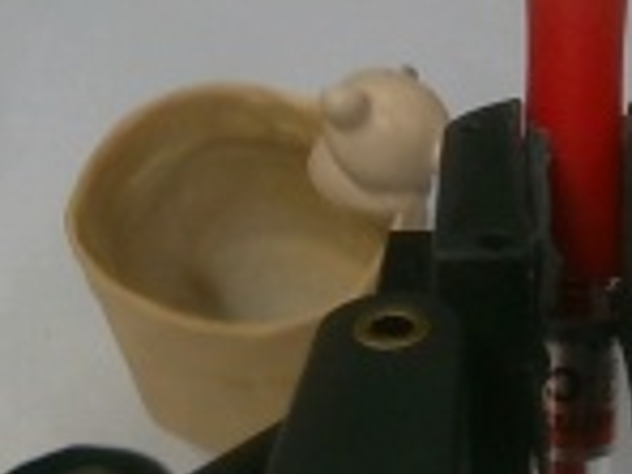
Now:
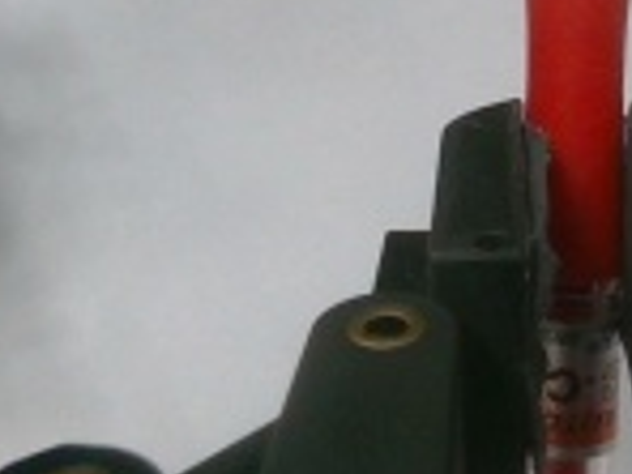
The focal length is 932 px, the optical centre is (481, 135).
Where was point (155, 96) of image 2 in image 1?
out of view
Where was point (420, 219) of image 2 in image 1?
out of view
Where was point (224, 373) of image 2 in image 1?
[94, 82]
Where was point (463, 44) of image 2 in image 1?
out of view
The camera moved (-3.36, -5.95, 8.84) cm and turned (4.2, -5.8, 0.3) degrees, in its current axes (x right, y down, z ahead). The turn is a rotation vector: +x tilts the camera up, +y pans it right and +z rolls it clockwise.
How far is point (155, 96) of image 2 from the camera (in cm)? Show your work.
Same point in image 1: out of view, so can't triangulate
Depth ≈ 34.5 cm
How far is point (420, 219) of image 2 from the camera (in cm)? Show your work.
Same point in image 1: out of view, so can't triangulate
Depth ≈ 29.4 cm
